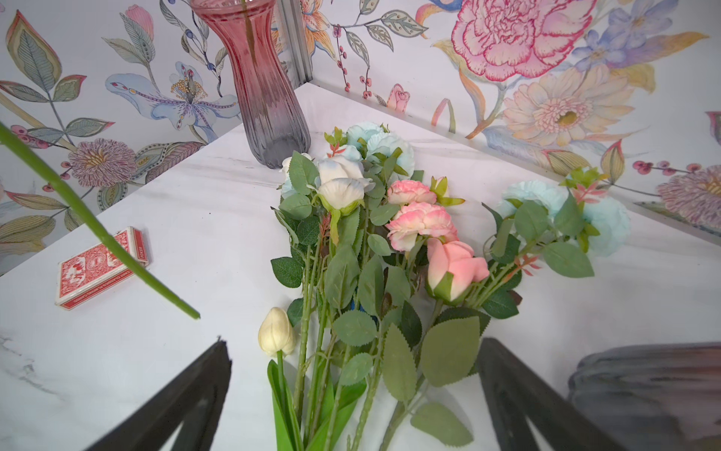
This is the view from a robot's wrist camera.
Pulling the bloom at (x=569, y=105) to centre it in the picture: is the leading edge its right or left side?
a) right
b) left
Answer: b
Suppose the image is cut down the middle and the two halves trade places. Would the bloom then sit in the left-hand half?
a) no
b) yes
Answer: b
